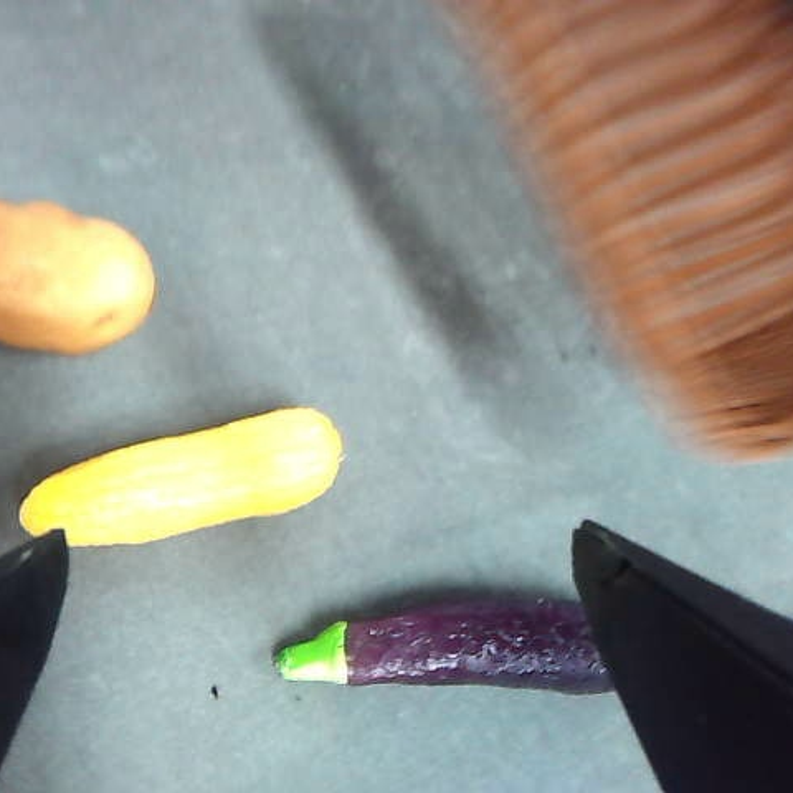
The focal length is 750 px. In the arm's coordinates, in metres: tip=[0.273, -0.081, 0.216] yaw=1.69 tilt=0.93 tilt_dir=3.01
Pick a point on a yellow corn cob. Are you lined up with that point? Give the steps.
Yellow corn cob: at (268, 463)
Where the gripper would land if lowered straight down: (168, 713)
Offset right in the picture ≈ 0.026 m
Offset up in the picture ≈ 0.090 m
Picture right, in the arm's axes = (cos(yaw), sin(yaw)) = (cos(1.69), sin(1.69)) = (-0.119, 0.993)
Picture up, in the arm's axes = (-sin(yaw), cos(yaw)) = (-0.993, -0.119)
Move = offset right × picture right + offset up × picture up = 0.026 × (-0.119, 0.993) + 0.090 × (-0.993, -0.119) = (-0.092, 0.015) m
New position = tip + move = (0.273, -0.081) + (-0.092, 0.015) = (0.181, -0.066) m
Length of the move = √((-0.092)² + 0.015²) = 0.093 m
Lined up (within 0.02 m)? 0.093 ≥ 0.02, so no
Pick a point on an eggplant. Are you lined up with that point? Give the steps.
Eggplant: at (529, 643)
Where the gripper would land if lowered straight down: (168, 713)
Offset right in the picture ≈ 0.146 m
Offset up in the picture ≈ 0.029 m
Picture right, in the arm's axes = (cos(yaw), sin(yaw)) = (cos(1.69), sin(1.69)) = (-0.119, 0.993)
Picture up, in the arm's axes = (-sin(yaw), cos(yaw)) = (-0.993, -0.119)
Move = offset right × picture right + offset up × picture up = 0.146 × (-0.119, 0.993) + 0.029 × (-0.993, -0.119) = (-0.046, 0.142) m
New position = tip + move = (0.273, -0.081) + (-0.046, 0.142) = (0.227, 0.061) m
Length of the move = √((-0.046)² + 0.142²) = 0.149 m
Lined up (within 0.02 m)? 0.149 ≥ 0.02, so no
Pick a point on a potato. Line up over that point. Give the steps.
Potato: at (33, 276)
Where the gripper would land if lowered straight down: (168, 713)
Offset right in the picture ≈ -0.076 m
Offset up in the picture ≈ 0.149 m
Picture right, in the arm's axes = (cos(yaw), sin(yaw)) = (cos(1.69), sin(1.69)) = (-0.119, 0.993)
Picture up, in the arm's axes = (-sin(yaw), cos(yaw)) = (-0.993, -0.119)
Move = offset right × picture right + offset up × picture up = -0.076 × (-0.119, 0.993) + 0.149 × (-0.993, -0.119) = (-0.139, -0.093) m
New position = tip + move = (0.273, -0.081) + (-0.139, -0.093) = (0.134, -0.174) m
Length of the move = √((-0.139)² + (-0.093)²) = 0.167 m
Lined up already (within 0.02 m)? 0.167 ≥ 0.02, so no
